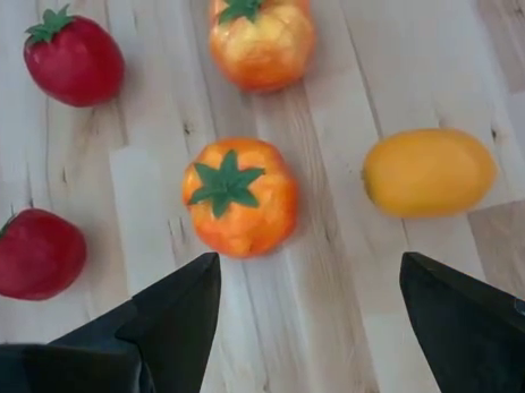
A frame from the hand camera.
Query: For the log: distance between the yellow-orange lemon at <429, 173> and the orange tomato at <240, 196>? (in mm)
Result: ~112 mm
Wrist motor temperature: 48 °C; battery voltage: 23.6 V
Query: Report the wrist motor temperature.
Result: The wrist motor temperature is 48 °C.
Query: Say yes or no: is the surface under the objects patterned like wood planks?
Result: Yes, the surface has a wood plank pattern.
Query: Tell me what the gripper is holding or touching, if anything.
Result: The gripper isn't holding or touching anything.
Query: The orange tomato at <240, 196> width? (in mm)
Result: ~69 mm
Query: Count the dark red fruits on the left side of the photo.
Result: There are two dark red fruits on the left side.
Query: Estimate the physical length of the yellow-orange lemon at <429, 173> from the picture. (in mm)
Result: ~78 mm
